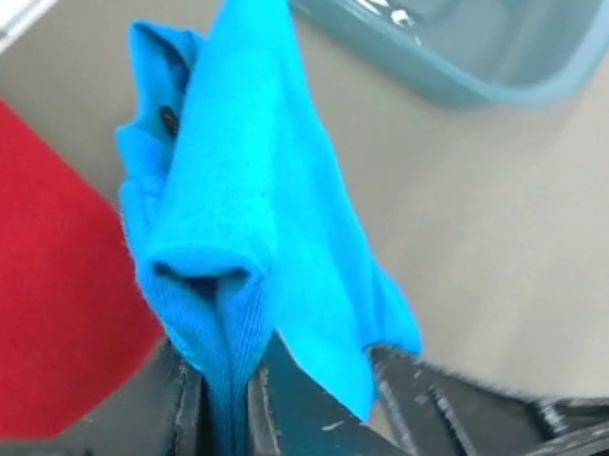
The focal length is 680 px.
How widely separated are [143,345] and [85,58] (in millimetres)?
213

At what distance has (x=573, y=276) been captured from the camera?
0.53 metres

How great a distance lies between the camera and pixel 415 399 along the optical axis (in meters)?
0.32

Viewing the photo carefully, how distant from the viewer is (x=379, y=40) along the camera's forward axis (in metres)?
0.50

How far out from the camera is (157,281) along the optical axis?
0.10 meters

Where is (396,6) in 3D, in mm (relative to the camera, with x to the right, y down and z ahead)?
(70, -173, 542)

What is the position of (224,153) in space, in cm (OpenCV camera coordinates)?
(-1.5, -1.4, 12.4)

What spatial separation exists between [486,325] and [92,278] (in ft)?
0.93

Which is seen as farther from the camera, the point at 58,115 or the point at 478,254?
the point at 478,254

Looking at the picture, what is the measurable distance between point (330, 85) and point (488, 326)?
0.21 meters

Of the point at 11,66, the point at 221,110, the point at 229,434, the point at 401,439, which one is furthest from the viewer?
the point at 11,66

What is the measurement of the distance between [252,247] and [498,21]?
1.721 feet

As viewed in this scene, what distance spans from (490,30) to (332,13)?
0.481 ft

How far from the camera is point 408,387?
12.84 inches

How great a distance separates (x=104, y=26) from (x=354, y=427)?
0.44 metres

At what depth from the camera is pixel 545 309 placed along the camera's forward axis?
0.52 m

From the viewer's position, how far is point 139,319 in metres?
0.36

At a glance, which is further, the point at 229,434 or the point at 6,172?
the point at 6,172

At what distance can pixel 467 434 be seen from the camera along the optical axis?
0.31m

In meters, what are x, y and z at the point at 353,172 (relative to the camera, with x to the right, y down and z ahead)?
(0.034, -0.040, 0.496)

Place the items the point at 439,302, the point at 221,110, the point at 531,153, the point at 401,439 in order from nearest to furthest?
the point at 221,110
the point at 401,439
the point at 439,302
the point at 531,153

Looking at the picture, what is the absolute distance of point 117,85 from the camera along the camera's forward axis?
0.45m
